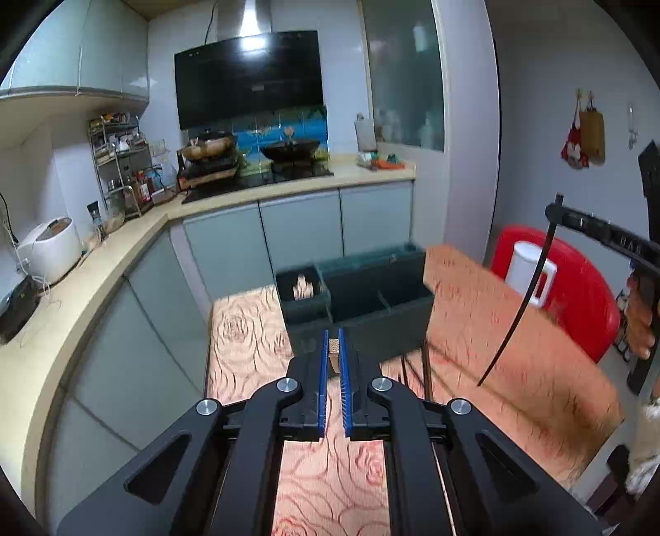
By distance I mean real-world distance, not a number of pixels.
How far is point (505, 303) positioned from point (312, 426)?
56.2 centimetres

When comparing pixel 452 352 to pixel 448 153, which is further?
pixel 448 153

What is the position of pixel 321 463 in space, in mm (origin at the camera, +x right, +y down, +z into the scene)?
(-10, 238, 254)

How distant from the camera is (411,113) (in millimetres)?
1021

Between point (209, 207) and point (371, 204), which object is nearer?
point (209, 207)

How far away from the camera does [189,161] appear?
3.539 feet

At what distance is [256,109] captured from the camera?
1185mm

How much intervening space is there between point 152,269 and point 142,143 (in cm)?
89.7

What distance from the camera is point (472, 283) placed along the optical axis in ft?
1.760

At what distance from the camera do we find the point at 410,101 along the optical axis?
0.990m

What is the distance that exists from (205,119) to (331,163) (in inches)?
31.88

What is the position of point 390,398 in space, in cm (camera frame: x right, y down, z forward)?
(1.8, 3.7, 6.8)

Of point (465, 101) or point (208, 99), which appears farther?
point (208, 99)

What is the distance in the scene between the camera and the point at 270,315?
508 mm

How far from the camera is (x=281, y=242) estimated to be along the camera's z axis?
1.179m

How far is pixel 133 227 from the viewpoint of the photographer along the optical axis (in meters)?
0.848

